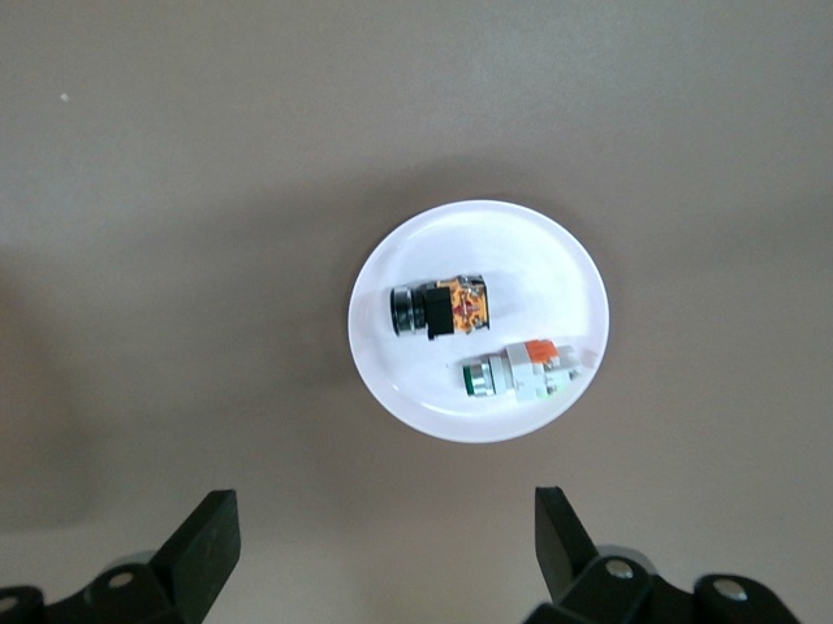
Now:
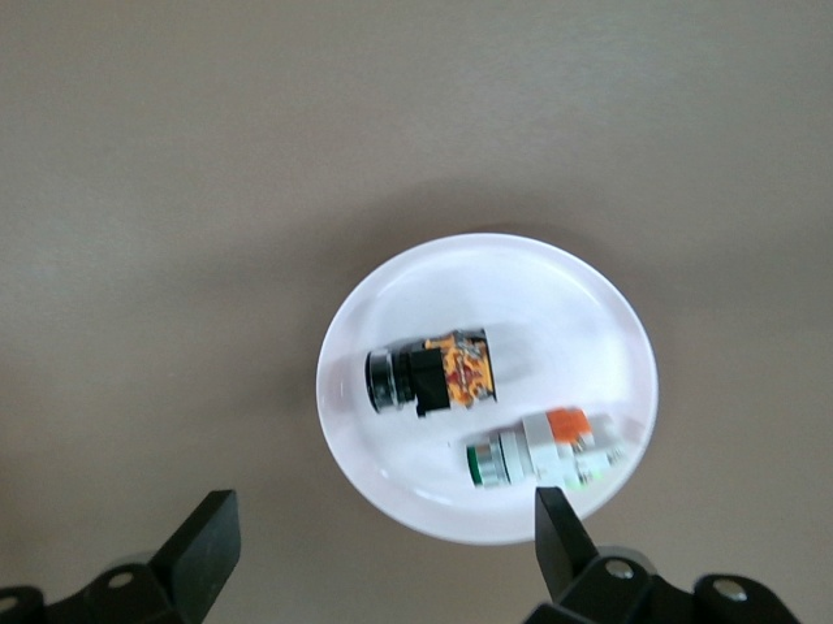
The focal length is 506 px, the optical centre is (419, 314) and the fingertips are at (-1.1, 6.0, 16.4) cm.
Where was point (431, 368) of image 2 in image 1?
[442, 301]
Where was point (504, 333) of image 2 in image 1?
[497, 279]
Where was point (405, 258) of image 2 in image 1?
[425, 216]
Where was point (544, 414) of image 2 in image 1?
[523, 343]
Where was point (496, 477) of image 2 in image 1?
[485, 389]
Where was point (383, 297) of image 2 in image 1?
[405, 246]
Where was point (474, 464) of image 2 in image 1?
[469, 379]
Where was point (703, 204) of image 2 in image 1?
[655, 189]
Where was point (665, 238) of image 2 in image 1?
[624, 213]
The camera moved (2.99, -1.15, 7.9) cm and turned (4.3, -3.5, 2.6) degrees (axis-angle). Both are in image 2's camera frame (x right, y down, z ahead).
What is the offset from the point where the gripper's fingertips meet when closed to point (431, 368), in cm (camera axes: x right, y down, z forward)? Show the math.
In image 1: (442, 301)
Lens distortion: small
Without the rotation = (442, 301) rotated by (-4.3, 3.5, -2.6) degrees = (473, 337)
Disparity in x = 473 - 431 = 42 px
Pixels from centre = 473 - 419 = 54 px
Depth = (focal length · move right - pixels from centre · move ahead) / disparity = (506 · 2.99 - 54 · 7.9) / 42 = (1512.94 - 426.6) / 42 = 1086.34 / 42 = 25.9 cm
Right of the camera = (x - centre x) · depth / focal length = (431 - 419) · 25.9 / 506 = 0.6 cm
Down from the camera = (y - centre y) · depth / focal length = (368 - 314) · 25.9 / 506 = 2.8 cm
Offset = (right, down, depth) - fingertips = (0.6, 2.8, 25.9) - (-1.1, 6.0, 16.4) = (1.7, -3.2, 9.5) cm
Between the fingers? no
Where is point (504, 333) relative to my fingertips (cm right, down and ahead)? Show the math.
In image 1: (497, 279)
Lens distortion: small
Without the rotation = (497, 279) rotated by (-4.3, 3.5, -2.6) degrees = (528, 313)
Disparity in x = 528 - 504 = 24 px
Pixels from centre = 528 - 419 = 109 px
Depth = (focal length · move right - pixels from centre · move ahead) / disparity = (506 · 2.99 - 109 · 7.9) / 24 = (1512.94 - 861.1) / 24 = 651.84 / 24 = 27.2 cm
Right of the camera = (x - centre x) · depth / focal length = (504 - 419) · 27.2 / 506 = 4.6 cm
Down from the camera = (y - centre y) · depth / focal length = (333 - 314) · 27.2 / 506 = 1.0 cm
Offset = (right, down, depth) - fingertips = (4.6, 1.0, 27.2) - (-1.1, 6.0, 16.4) = (5.7, -5.0, 10.8) cm
Between the fingers? no
